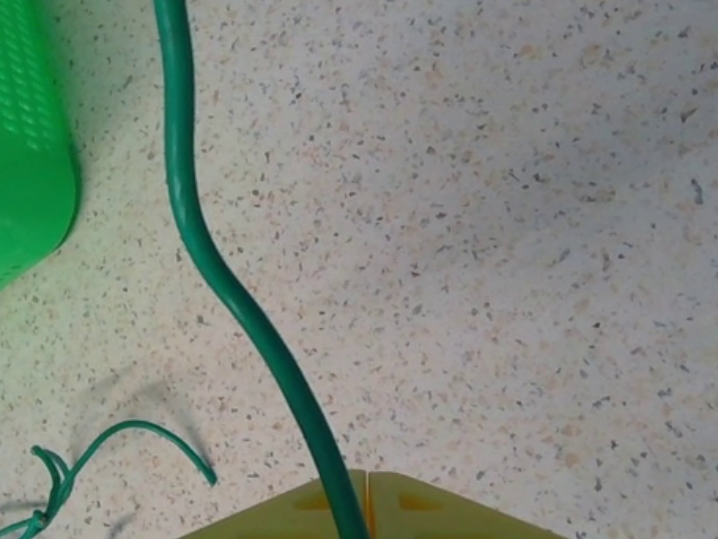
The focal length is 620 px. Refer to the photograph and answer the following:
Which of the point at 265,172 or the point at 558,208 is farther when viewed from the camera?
the point at 265,172

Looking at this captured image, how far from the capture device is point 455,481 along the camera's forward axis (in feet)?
0.669

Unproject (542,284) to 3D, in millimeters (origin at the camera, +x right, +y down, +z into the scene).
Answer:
(59, 5, 199)

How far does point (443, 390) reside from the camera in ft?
0.688

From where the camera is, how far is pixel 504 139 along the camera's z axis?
0.210 metres

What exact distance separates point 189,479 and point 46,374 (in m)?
0.104

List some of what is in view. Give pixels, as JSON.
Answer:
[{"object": "green cable", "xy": [192, 235]}]

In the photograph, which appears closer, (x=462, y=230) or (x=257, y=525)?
(x=257, y=525)

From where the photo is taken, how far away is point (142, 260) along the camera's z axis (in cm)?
28.2

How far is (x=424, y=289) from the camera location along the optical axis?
0.217 meters

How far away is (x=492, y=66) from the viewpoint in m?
0.215

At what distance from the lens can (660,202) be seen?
0.185m

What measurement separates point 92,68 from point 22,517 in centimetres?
22.7

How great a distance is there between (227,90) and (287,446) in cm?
15.3

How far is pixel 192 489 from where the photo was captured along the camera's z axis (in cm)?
25.3

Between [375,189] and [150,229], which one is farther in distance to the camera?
[150,229]

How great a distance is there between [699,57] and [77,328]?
28.0 cm

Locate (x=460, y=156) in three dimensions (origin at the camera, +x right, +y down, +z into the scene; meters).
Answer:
(0.036, -0.039, 0.217)
